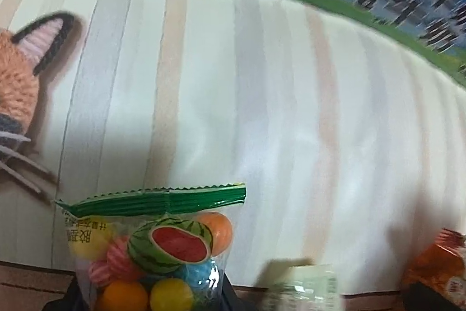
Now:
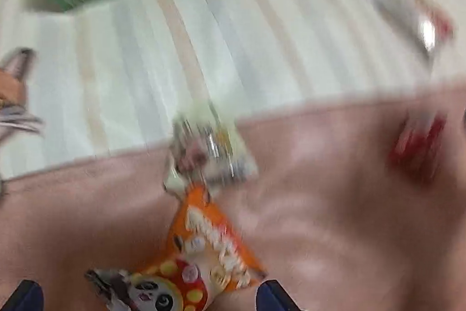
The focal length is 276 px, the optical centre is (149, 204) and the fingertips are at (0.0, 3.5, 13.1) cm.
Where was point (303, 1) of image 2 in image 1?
[450, 142]
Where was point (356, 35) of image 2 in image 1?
out of view
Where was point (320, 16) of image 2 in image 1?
[455, 169]
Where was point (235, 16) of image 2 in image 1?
[393, 123]
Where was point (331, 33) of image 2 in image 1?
[455, 197]
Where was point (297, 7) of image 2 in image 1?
[444, 147]
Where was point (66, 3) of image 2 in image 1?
out of view
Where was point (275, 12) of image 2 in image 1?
[429, 140]
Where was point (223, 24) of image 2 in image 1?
[381, 128]
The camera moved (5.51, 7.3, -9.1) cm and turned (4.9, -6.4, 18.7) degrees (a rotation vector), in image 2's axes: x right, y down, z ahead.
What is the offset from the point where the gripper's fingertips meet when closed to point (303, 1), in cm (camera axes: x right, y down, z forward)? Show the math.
Match in image 1: (450, 142)
Lens distortion: too large to triangulate
Depth ≈ 16.8 cm
Right of the camera ≈ 13.8 cm
Down from the camera ≈ -18.2 cm
From the fingertips = (right, down, depth) − fingertips = (13.8, -18.2, 16.8) − (0.0, 3.5, 13.1) = (13.8, -21.7, 3.7) cm
If I closed now, would that point be between the fingertips? no
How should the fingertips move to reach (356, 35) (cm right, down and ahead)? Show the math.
Match in image 1: out of view, so can't triangulate
Depth ≈ 15.6 cm
Right of the camera ≈ 18.3 cm
Down from the camera ≈ -14.9 cm
From the fingertips = (right, down, depth) − fingertips = (18.3, -14.9, 15.6) − (0.0, 3.5, 13.1) = (18.3, -18.4, 2.5) cm
If I closed now, would that point be between the fingertips? no
